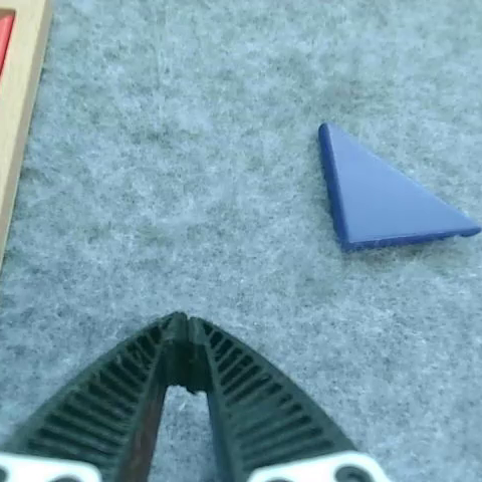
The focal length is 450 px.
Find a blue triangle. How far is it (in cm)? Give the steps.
Position in the image: (382, 208)
Endpoints: (350, 249), (403, 174)
Size in the image = √((403 − 350)² + (249 − 174)²) = 92 px
Physical size ≈ 3.3 cm
Depth = focal length × physical size ÷ size in the image = 450 × 3.3 ÷ 92 = 16.1 cm
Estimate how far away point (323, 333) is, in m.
0.150
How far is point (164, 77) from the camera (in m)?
0.171
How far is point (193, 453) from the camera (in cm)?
13.7
